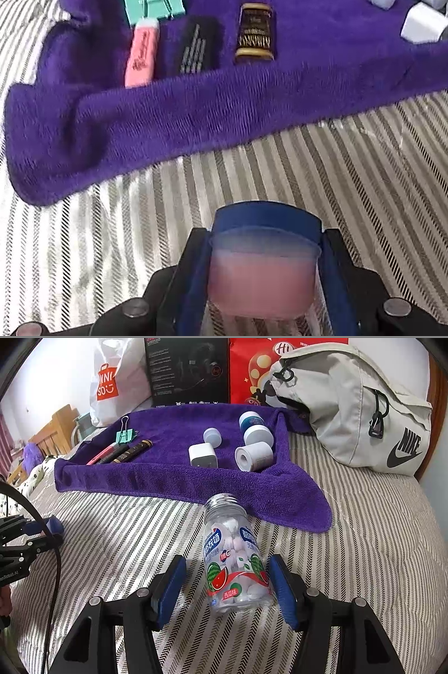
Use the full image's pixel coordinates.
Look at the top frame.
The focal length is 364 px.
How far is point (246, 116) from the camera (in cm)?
17.4
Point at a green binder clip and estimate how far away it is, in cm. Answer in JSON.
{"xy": [153, 2], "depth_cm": 23.9}
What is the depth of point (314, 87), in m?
0.180
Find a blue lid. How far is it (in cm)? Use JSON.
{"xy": [267, 218], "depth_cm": 11.1}
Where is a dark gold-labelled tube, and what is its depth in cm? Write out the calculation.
Location: (256, 32)
Edges: (238, 33), (274, 33)
Apparent span = 274 - 238 = 36 px
Physical span ≈ 2.3 cm
Depth = focal length * physical span / apparent span = 364 * 2.3 / 36 = 23.3 cm
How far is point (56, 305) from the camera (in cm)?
12.5
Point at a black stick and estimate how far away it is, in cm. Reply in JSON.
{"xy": [195, 44], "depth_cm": 21.1}
